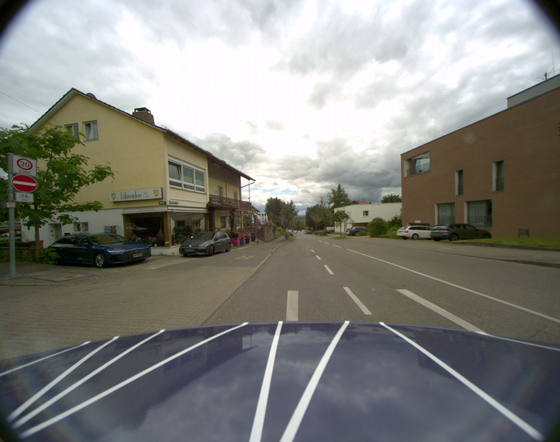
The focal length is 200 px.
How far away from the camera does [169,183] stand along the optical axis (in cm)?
1171

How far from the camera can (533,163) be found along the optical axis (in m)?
14.6

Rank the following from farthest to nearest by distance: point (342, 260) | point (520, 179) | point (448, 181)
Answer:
1. point (448, 181)
2. point (520, 179)
3. point (342, 260)

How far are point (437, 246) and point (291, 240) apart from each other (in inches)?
636

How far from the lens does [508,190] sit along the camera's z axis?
16122mm

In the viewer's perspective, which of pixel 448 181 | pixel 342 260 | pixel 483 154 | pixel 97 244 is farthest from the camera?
pixel 448 181

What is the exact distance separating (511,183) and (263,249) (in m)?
20.9

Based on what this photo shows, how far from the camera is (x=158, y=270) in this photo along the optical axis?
834cm

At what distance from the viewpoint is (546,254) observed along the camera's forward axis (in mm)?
8819

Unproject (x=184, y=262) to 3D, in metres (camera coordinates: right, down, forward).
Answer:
(-4.96, 2.02, 10.14)

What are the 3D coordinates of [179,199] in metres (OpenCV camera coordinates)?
(-6.35, -1.51, 12.32)

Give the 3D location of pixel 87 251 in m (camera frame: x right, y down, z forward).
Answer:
(-8.13, 1.21, 8.27)

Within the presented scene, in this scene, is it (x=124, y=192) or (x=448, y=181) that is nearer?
(x=124, y=192)

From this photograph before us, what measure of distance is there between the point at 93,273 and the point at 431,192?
29.8 meters

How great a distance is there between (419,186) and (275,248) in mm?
20473

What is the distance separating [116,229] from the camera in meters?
11.6

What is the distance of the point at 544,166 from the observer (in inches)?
557

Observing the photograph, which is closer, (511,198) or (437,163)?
(511,198)

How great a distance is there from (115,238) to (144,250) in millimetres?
1998

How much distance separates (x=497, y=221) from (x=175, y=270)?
24794mm

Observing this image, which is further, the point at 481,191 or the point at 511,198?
the point at 481,191

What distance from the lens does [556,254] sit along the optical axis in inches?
344

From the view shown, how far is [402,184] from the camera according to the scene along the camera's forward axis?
27.3 metres
